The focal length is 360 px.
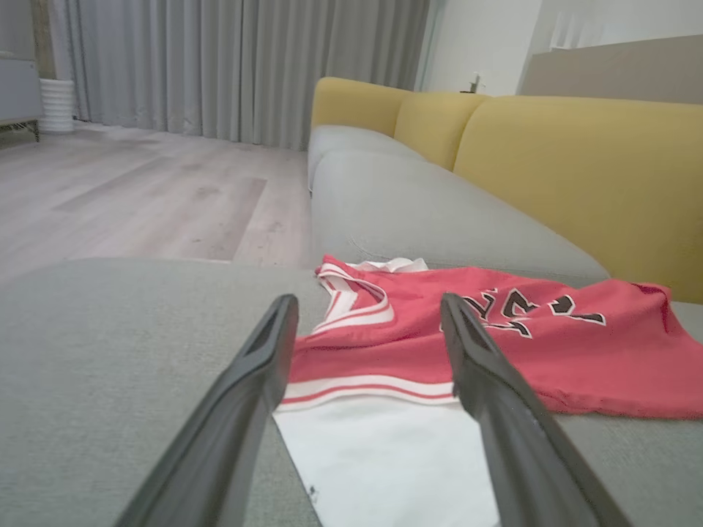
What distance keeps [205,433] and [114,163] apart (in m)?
2.485

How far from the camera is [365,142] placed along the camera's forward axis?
184.2 centimetres

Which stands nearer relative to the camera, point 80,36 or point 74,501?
point 74,501

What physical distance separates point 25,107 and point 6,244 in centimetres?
157.2

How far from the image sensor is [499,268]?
614mm

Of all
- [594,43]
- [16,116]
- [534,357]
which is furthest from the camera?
[16,116]

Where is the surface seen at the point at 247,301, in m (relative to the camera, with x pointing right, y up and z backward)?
(-0.094, -0.035, -0.327)

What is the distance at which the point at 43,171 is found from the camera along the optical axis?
1771 mm

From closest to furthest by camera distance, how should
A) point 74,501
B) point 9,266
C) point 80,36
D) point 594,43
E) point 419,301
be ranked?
point 74,501, point 419,301, point 9,266, point 594,43, point 80,36

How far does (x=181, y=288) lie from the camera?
339mm

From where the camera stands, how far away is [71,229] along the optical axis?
49.21 inches

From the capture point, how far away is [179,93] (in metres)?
3.164

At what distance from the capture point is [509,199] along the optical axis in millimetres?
1142

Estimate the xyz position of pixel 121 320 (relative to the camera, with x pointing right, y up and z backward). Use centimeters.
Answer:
(-18.1, -4.5, -28.5)

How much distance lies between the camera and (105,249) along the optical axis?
1.144m

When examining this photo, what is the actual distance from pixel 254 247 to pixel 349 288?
3.399 feet

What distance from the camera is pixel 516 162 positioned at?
113.4 centimetres

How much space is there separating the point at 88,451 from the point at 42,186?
1912 millimetres

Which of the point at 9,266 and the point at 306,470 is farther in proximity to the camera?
the point at 9,266

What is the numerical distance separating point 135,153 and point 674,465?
280.1 centimetres

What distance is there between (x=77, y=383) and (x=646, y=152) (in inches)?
37.48

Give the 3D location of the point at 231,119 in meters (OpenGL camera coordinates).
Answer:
(-1.069, 1.290, -3.301)

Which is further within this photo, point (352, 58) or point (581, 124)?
point (352, 58)
